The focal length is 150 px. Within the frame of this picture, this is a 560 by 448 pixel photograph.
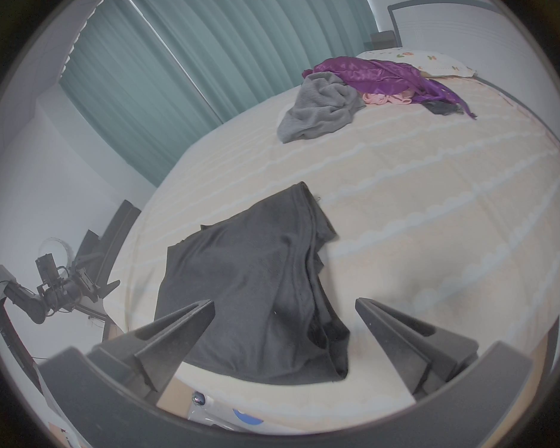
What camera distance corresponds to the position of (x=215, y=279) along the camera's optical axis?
0.194 m

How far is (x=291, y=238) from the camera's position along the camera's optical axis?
181 mm

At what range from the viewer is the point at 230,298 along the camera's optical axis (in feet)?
0.548

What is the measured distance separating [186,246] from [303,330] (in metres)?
0.230

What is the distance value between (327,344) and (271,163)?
0.324 metres

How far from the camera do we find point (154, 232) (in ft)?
1.479

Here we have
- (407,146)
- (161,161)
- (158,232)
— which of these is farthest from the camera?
(161,161)

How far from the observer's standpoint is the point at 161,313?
20.5cm

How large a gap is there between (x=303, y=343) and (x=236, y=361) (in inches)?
2.97

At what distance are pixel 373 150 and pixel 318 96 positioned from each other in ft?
0.573

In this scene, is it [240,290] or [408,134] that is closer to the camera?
[240,290]

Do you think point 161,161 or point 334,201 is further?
point 161,161

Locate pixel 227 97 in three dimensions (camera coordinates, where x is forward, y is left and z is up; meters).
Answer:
(1.163, 0.496, 1.189)

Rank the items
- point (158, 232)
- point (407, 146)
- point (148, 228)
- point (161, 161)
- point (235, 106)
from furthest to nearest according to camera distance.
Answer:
point (161, 161) > point (235, 106) > point (148, 228) > point (158, 232) > point (407, 146)

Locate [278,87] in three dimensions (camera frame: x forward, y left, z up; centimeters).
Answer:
(111.6, 1.8, 121.8)

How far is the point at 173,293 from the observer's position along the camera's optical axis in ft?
0.705

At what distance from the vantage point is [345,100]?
262 millimetres

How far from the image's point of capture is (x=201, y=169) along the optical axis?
0.563 meters

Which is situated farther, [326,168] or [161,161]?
[161,161]

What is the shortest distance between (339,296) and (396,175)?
0.565ft

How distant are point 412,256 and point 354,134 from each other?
0.825ft

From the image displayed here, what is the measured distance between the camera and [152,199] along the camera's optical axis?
2.610 feet

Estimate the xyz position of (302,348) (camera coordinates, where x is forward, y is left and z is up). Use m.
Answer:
(0.112, -0.020, -0.109)
